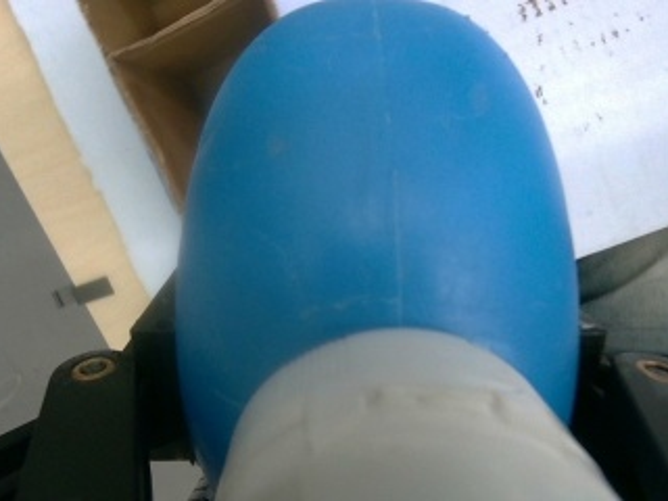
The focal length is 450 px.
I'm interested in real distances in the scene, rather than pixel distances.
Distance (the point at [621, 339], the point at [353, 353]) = 64.0 cm
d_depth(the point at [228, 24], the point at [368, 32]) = 21.9 cm
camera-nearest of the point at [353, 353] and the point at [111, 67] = the point at [353, 353]
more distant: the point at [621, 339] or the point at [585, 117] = the point at [621, 339]
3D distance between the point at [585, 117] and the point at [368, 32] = 41.4 cm
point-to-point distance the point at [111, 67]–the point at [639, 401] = 27.6 cm
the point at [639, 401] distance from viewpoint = 7.4 cm
